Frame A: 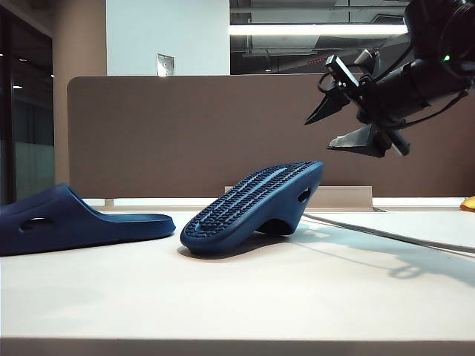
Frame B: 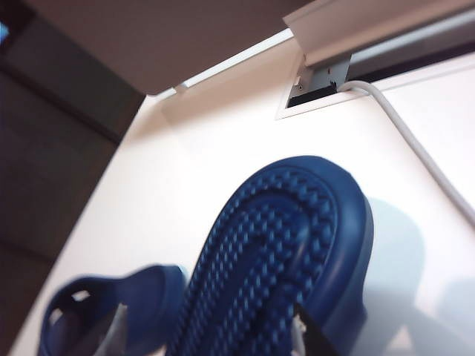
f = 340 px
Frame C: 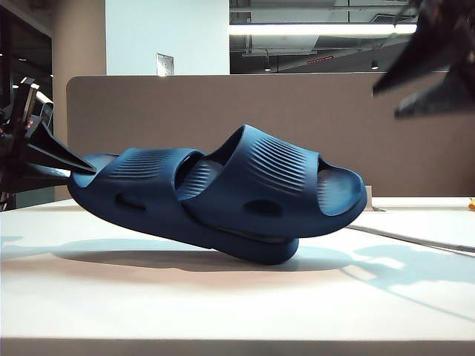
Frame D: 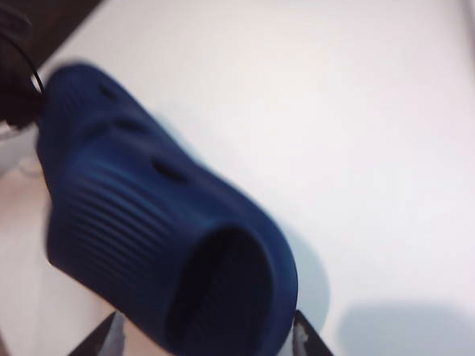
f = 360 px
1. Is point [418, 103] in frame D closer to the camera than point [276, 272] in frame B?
no
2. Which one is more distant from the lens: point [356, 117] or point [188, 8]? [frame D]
point [188, 8]
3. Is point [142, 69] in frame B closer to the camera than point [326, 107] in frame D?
no
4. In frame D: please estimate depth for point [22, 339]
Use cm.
36.6 cm
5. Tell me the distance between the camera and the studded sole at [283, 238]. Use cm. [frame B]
15.9 cm
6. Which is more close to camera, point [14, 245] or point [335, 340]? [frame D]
point [335, 340]
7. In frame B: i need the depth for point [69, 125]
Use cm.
273.5 cm
